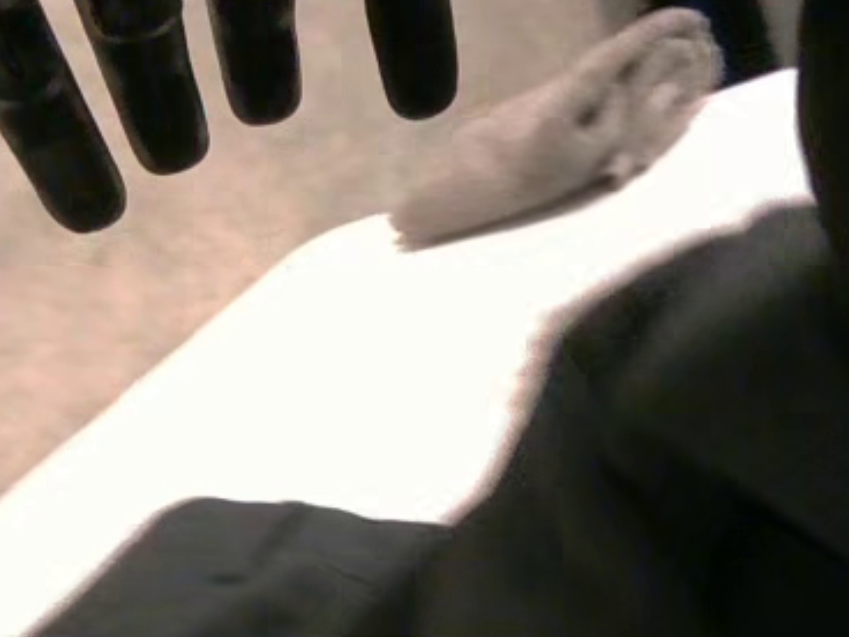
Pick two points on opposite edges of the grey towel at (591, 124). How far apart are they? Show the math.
True span ~ 26.1 cm
Edge pixels: (405, 238), (716, 49)
Span in pixels = sqrt((716 - 405)**2 + (238 - 49)**2) = 364 px
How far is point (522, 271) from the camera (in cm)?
54.8
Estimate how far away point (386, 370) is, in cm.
51.5
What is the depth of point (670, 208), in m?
0.52
